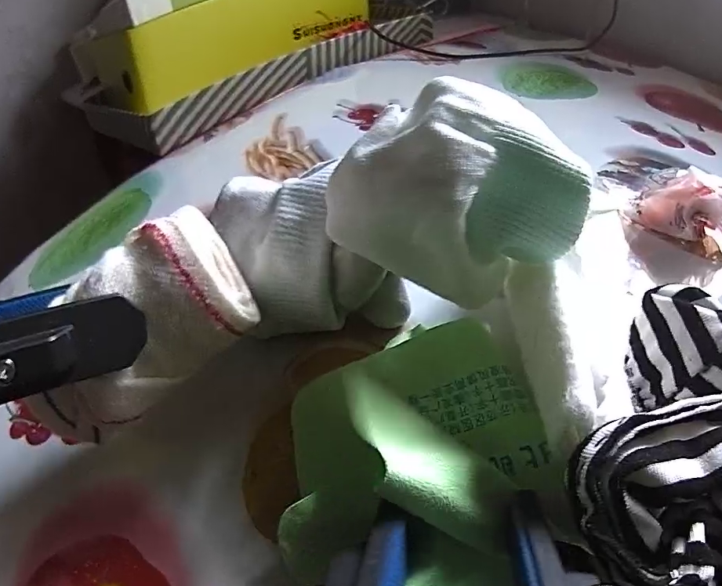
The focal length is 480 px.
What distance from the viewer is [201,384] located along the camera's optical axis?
0.555 feet

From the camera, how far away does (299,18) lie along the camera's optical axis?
442 millimetres

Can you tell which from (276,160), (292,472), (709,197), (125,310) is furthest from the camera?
(276,160)

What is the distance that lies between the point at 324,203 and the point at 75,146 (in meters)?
1.02

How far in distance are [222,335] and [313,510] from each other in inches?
2.04

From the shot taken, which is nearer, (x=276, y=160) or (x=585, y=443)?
(x=585, y=443)

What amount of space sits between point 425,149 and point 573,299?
0.06 metres

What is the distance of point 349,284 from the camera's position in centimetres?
15.5

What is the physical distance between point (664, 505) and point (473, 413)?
61 millimetres

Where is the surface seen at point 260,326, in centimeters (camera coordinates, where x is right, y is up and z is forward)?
(-3.5, -1.1, 16.7)

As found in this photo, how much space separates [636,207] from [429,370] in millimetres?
140

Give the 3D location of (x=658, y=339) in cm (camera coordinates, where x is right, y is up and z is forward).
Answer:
(8.7, -1.1, 12.3)

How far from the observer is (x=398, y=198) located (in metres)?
0.13

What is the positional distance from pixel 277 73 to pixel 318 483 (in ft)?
1.18

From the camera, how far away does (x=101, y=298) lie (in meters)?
0.11

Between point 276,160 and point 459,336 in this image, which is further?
point 276,160

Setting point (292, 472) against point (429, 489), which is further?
point (292, 472)

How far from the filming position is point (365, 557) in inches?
3.46

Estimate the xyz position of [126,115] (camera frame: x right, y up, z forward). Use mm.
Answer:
(-201, 155, 353)

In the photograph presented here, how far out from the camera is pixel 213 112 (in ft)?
1.17

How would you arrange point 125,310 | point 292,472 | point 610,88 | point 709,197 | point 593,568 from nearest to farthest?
point 593,568
point 125,310
point 292,472
point 709,197
point 610,88

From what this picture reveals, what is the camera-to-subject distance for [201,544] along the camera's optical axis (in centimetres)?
12.5

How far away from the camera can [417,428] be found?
121 millimetres
